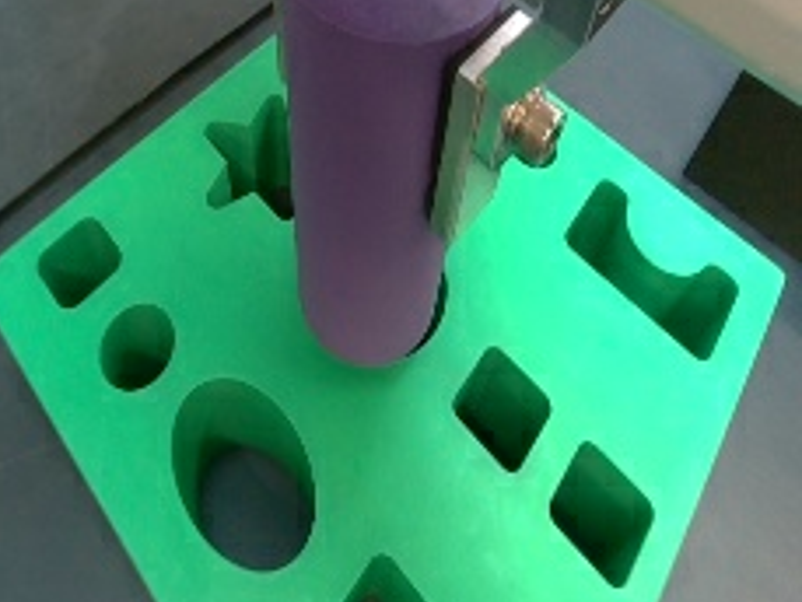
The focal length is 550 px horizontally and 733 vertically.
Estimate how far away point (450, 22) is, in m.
0.11
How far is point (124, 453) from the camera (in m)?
0.18
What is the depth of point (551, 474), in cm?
18.0
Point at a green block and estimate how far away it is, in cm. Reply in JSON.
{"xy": [520, 495], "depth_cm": 17.7}
